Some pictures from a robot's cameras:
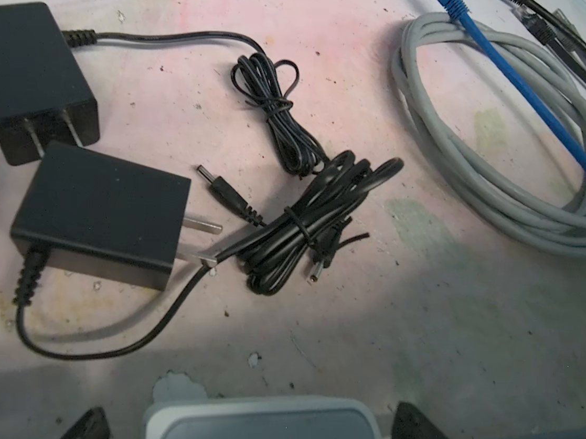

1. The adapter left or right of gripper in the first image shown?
left
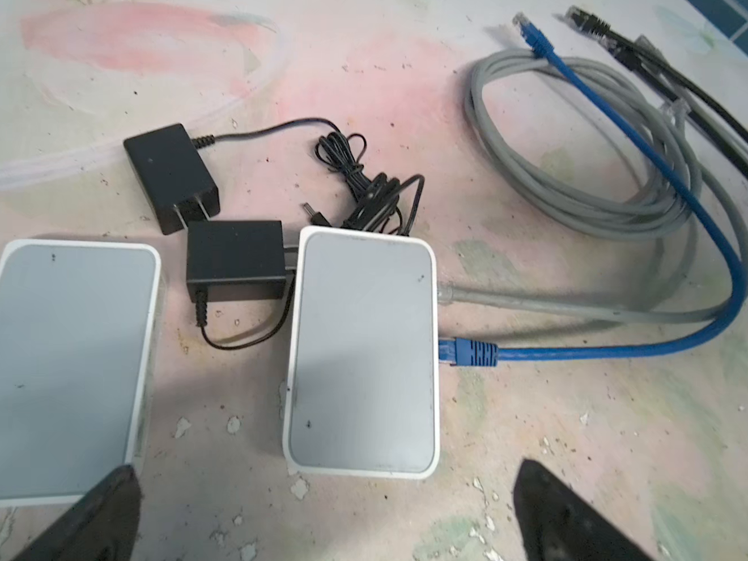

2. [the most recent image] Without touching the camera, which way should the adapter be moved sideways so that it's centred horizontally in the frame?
right
